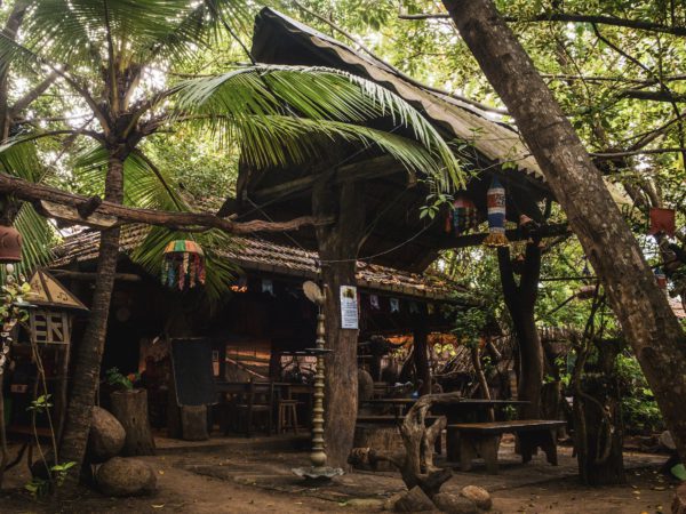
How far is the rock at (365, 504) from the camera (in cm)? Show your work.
Edge pixels: (345, 504), (384, 504)
Physical span ≈ 34.0 cm
Span in the image = 384 - 345 = 39 px
Focal length ≈ 630 px
Depth = focal length * physical span / span in the image = 630 * 34.0 / 39 = 549.2 cm
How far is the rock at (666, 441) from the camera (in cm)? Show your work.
Edge pixels: (664, 430), (673, 451)
Physical span ≈ 26.7 cm
Span in the image = sqrt((673 - 664)^2 + (451 - 430)^2) = 23 px
Depth = focal length * physical span / span in the image = 630 * 26.7 / 23 = 731.3 cm
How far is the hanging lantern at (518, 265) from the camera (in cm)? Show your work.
Edge pixels: (518, 254), (518, 275)
Physical span ≈ 32.9 cm
Span in the image = 275 - 254 = 21 px
Depth = focal length * physical span / span in the image = 630 * 32.9 / 21 = 987.0 cm
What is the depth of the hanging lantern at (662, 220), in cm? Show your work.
Edge pixels: (662, 207), (662, 234)
Physical span ≈ 25.1 cm
Span in the image = 234 - 207 = 27 px
Depth = focal length * physical span / span in the image = 630 * 25.1 / 27 = 585.7 cm
